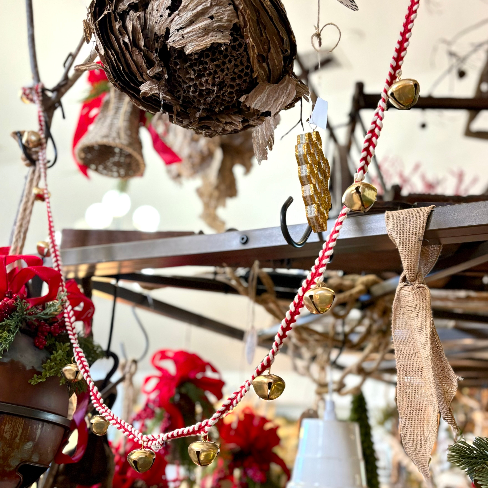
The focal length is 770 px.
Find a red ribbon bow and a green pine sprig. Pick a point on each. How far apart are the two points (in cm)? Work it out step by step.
Red ribbon bow: at (180, 376), depth ≈ 154.7 cm
Green pine sprig: at (54, 364), depth ≈ 96.7 cm
Difference in the image plane ≈ 16.1 cm
Depth difference = 154.7 − 96.7 = 58.0 cm
Distance = √(difference in the image plane² + depth difference²) = √(16.1² + 58.0²) = 60.2 cm
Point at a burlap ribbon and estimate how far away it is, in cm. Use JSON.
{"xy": [418, 342], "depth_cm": 86.9}
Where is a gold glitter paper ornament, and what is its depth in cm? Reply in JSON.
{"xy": [313, 179], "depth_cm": 84.6}
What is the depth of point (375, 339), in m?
1.628
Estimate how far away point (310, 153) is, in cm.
84.5
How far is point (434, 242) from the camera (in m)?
0.912
